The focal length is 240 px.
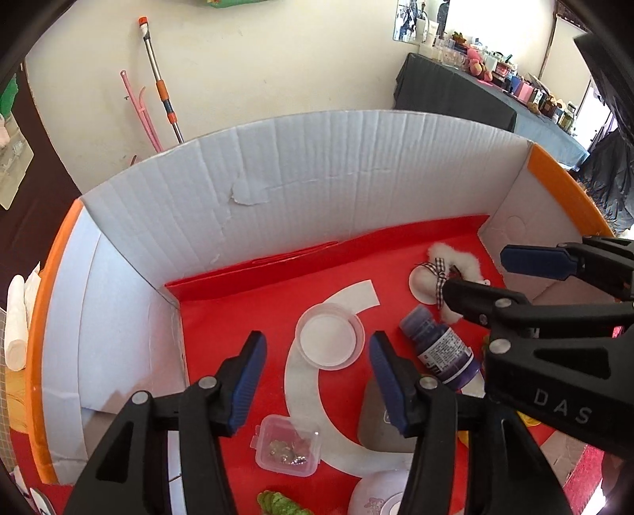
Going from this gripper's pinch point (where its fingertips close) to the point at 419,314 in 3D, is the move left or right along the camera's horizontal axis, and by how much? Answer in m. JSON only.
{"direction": "right", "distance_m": 0.065}

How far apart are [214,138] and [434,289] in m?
0.16

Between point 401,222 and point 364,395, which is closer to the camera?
point 364,395

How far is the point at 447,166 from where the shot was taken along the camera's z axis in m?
0.13

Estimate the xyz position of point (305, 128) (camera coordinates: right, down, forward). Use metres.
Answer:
(-0.004, -0.065, 0.097)

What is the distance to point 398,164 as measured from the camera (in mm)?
123

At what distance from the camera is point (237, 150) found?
9.5cm

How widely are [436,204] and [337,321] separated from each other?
10.9cm

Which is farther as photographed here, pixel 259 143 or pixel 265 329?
pixel 265 329

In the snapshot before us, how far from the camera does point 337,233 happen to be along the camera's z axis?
158mm

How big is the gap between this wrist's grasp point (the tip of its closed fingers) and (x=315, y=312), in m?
0.03

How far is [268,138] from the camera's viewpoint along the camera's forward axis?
96 millimetres

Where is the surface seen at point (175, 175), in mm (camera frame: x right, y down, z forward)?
(-63, -43, 90)

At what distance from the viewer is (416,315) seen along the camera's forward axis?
0.14 meters

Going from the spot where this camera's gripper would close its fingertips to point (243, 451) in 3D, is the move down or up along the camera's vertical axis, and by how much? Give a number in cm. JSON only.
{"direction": "down", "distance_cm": 7.4}

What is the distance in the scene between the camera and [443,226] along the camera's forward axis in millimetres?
173

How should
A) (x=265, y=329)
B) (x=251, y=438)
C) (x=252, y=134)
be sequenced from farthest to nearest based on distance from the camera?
(x=265, y=329) > (x=251, y=438) > (x=252, y=134)

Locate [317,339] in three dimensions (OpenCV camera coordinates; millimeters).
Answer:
(2, 43, 148)

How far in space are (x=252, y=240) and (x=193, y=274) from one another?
45 millimetres

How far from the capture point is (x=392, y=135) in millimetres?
107

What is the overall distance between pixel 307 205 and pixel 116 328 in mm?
120

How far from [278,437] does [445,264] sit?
16.4 centimetres

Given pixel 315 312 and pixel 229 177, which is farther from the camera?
pixel 315 312

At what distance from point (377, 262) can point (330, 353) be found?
7.4 cm

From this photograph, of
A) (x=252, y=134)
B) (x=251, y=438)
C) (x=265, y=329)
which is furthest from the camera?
(x=265, y=329)

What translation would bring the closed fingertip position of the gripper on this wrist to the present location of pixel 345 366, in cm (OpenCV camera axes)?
(1.9, 2.3, 0.9)

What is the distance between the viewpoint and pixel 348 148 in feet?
0.36
